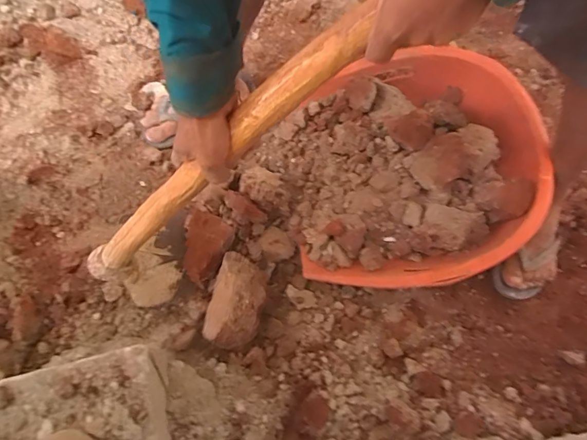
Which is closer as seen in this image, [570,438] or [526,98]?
[570,438]

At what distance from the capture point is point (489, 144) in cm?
70.3

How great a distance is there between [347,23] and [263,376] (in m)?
0.559

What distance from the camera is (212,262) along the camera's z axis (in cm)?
70.2

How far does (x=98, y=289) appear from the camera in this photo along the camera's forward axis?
79.8cm

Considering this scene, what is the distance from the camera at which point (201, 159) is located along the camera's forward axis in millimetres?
415

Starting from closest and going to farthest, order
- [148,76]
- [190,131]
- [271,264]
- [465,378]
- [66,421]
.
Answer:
[190,131] < [66,421] < [465,378] < [271,264] < [148,76]

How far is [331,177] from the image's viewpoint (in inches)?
29.91

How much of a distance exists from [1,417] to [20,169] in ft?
1.602

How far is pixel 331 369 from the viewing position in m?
0.670

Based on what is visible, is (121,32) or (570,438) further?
(121,32)

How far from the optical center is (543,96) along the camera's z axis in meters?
0.868

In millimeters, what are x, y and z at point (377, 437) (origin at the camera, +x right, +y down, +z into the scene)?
(132, 342, 645)

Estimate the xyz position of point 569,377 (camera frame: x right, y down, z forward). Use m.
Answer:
(0.455, 0.258, 0.674)

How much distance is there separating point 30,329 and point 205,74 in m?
0.651

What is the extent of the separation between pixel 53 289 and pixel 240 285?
42.6 cm

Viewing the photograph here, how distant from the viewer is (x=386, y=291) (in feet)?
2.449

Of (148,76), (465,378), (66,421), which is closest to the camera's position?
(66,421)

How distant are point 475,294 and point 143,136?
723mm

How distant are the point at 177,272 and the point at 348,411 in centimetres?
37.5

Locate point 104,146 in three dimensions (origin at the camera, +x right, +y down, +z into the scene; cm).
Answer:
(-38.8, -15.0, 83.9)

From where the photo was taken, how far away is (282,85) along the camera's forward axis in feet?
1.234

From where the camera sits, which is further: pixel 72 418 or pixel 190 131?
pixel 72 418
